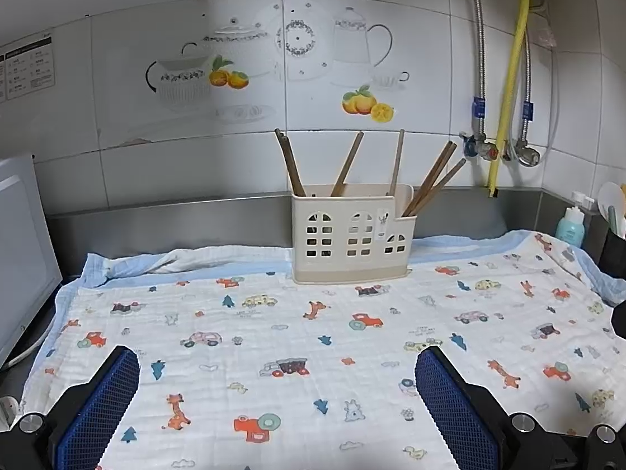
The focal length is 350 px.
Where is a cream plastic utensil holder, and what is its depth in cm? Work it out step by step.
Location: (352, 239)
Edges: (353, 184), (354, 283)
Apparent size = √((354 - 353)² + (283 - 184)²) = 99 px
Real size ≈ 15.7 cm
Distance = focal length × real size / apparent size = 350 × 15.7 / 99 = 55.5 cm
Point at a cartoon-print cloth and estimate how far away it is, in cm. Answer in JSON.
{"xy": [277, 426], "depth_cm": 30.3}
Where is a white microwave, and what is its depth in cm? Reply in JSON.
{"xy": [0, 183], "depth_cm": 36.3}
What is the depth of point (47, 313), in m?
0.47
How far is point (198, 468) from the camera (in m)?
0.26
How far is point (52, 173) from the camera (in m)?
0.53
